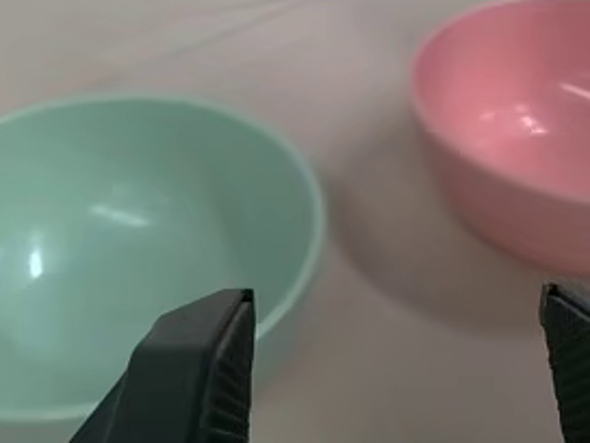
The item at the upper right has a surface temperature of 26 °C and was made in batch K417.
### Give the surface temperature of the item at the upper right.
Its surface temperature is 26 °C.

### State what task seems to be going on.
The gripper seems to be approaching the bowls, perhaps to pick one up, though it isn't holding anything yet.

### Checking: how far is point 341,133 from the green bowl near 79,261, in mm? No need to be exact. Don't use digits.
One hundred twenty-one millimetres.

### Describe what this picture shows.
A pale green bowl on the left and a pink bowl at the upper right sit on a light surface, with two dark gripper fingers at the bottom of the view.

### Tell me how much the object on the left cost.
Can't tell from the photo.

